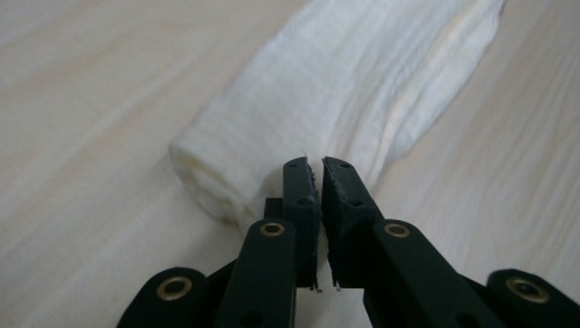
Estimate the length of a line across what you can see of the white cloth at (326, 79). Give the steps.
True size ≈ 8.5 cm
Endpoints: (279, 33), (402, 152)
Size in the image = √((402 − 279)² + (152 − 33)²) = 171 px
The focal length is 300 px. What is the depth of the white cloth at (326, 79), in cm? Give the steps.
Depth = focal length × true size ÷ size in the image = 300 × 8.5 ÷ 171 = 14.9 cm
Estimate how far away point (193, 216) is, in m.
0.115
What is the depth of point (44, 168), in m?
0.115
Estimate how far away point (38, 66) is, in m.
0.132
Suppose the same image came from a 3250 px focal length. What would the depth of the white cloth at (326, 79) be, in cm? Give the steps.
Depth = focal length × true size ÷ size in the image = 3250 × 8.5 ÷ 171 = 161.5 cm
